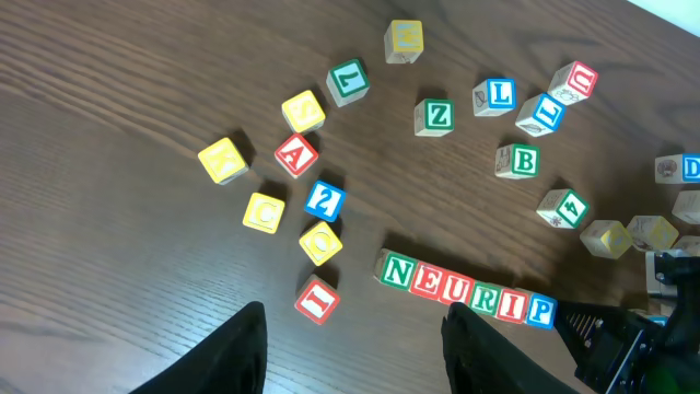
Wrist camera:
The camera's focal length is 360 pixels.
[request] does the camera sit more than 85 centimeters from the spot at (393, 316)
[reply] no
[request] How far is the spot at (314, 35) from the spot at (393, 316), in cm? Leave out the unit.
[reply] 29.3
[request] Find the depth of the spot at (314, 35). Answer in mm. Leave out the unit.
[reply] 354
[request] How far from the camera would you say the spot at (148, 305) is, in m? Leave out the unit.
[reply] 0.321
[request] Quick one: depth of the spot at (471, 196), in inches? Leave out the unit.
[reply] 14.8
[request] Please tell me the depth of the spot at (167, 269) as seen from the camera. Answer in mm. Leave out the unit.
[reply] 325
